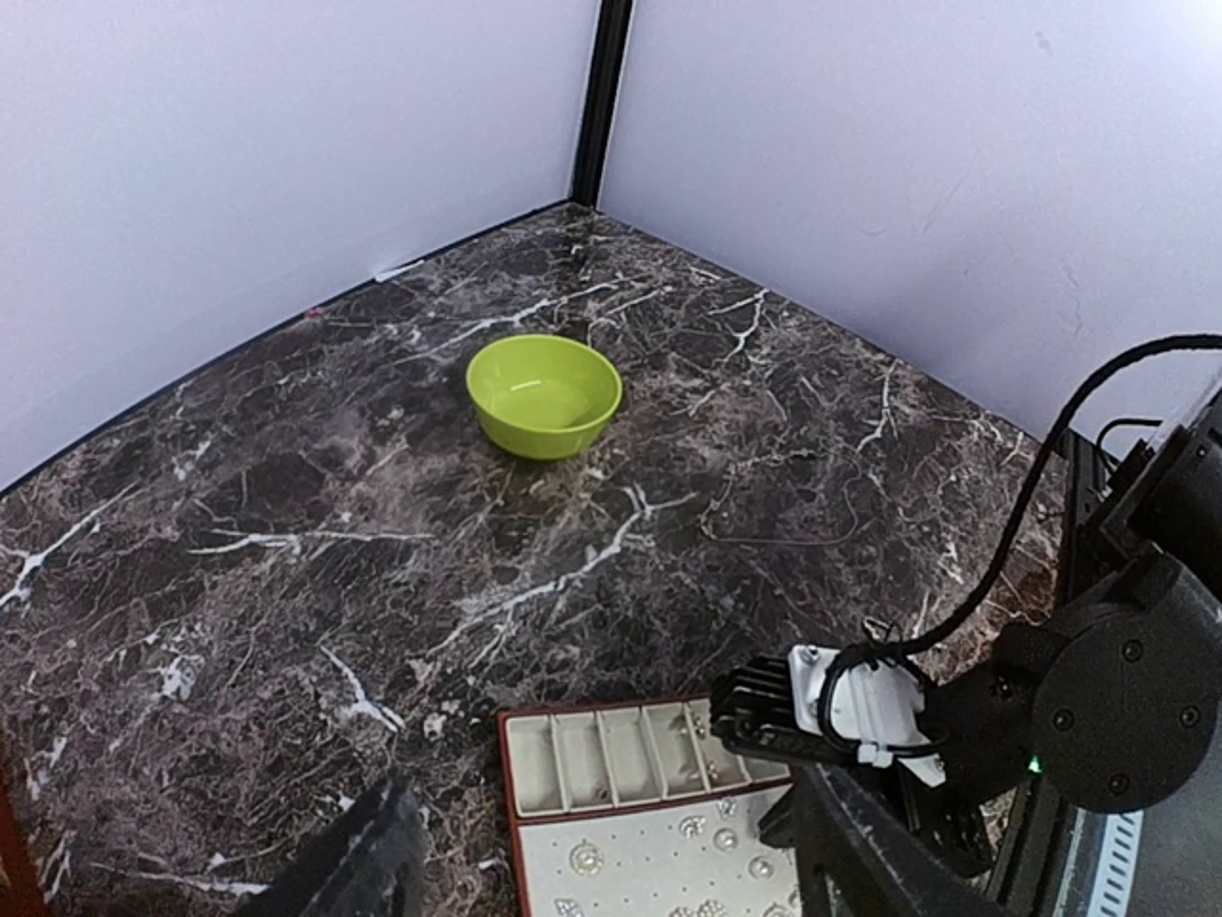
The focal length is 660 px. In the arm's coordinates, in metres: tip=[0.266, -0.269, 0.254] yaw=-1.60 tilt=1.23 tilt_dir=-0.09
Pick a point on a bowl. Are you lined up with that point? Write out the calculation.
Bowl: pixel (545, 390)
Going straight down, the gripper lands: below the image
Gap right in the image ≈ -0.010 m
Gap up in the image ≈ 0.386 m
Image right, in the arm's axes = (cos(yaw), sin(yaw)) = (cos(-1.60), sin(-1.60)) = (-0.029, -1.000)
Image up, in the arm's axes = (-sin(yaw), cos(yaw)) = (1.000, -0.029)
Move = gap right × image right + gap up × image up = -0.010 × (-0.029, -1.000) + 0.386 × (1.000, -0.029) = (0.386, -0.001) m
Target = tip + move = (0.266, -0.269) + (0.386, -0.001) = (0.652, -0.270) m
Length of the move = √(0.386² + (-0.001)²) = 0.386 m
Lined up (within 0.02 m)? 0.386 ≥ 0.02, so no
